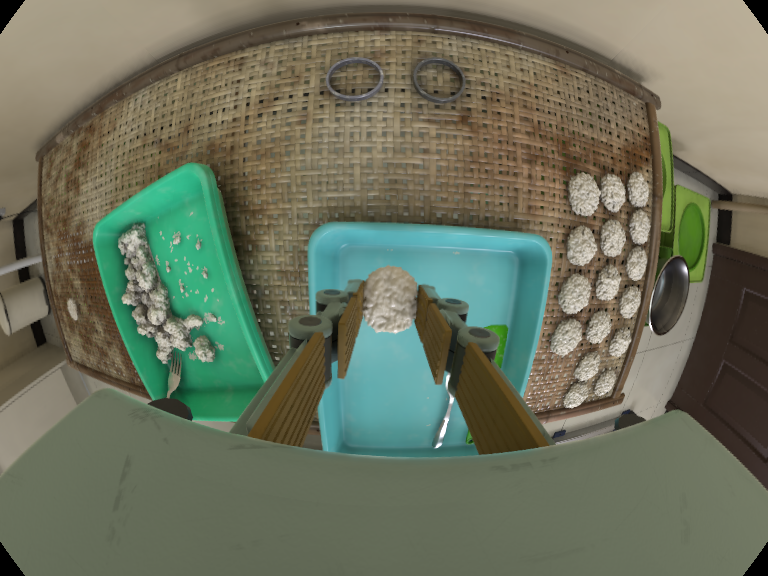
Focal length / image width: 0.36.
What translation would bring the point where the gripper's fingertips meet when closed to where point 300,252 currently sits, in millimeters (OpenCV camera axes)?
(-106, -60, 126)

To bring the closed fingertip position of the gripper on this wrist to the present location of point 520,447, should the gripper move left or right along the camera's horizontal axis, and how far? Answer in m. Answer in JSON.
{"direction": "right", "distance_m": 0.035}

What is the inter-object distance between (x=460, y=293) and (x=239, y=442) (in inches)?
12.88

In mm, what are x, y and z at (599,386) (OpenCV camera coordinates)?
(393, 180, 376)

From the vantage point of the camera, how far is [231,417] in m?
0.32

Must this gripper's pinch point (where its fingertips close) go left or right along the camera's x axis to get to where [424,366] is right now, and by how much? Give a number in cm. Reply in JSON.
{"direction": "right", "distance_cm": 5.0}

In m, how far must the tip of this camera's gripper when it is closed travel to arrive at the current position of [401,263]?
0.14

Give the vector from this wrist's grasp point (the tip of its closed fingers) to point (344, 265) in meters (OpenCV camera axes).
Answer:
(-0.052, -0.044, 0.127)

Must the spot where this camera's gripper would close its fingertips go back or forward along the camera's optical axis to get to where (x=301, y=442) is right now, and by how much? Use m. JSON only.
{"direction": "back", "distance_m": 0.113}

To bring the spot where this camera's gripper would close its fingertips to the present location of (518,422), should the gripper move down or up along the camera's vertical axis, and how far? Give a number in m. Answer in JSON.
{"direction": "down", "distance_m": 0.023}

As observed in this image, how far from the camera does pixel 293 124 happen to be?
0.28 meters

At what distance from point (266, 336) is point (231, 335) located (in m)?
0.05

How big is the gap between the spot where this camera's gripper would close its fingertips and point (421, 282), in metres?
0.14

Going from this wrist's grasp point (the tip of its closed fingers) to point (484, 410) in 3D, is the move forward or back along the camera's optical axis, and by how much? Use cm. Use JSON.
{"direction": "back", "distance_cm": 10.8}

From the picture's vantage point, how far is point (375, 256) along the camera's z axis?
1.062ft

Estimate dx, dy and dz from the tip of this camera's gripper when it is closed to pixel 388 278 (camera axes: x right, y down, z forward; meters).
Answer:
(-0.001, -0.024, 0.011)

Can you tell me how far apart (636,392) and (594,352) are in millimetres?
1083

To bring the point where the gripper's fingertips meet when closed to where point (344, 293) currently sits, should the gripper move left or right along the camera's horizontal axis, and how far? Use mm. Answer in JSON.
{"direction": "left", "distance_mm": 30}

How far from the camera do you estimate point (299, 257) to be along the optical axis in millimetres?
327

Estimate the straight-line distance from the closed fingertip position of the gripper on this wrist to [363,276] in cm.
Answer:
13.7
